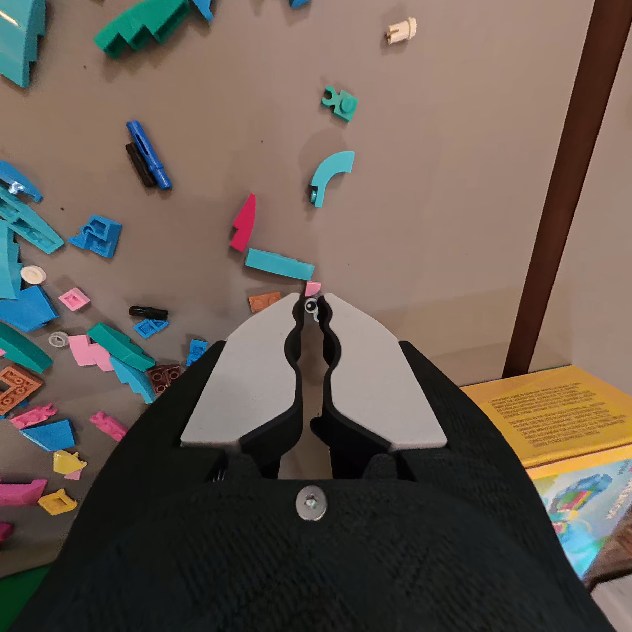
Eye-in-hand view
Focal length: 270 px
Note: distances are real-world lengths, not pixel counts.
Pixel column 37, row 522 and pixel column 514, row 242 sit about 36 centimeters from each other.
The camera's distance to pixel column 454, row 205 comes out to 14 centimeters.
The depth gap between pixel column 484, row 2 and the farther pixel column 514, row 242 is 5 centimeters.
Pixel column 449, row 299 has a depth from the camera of 16 centimeters.
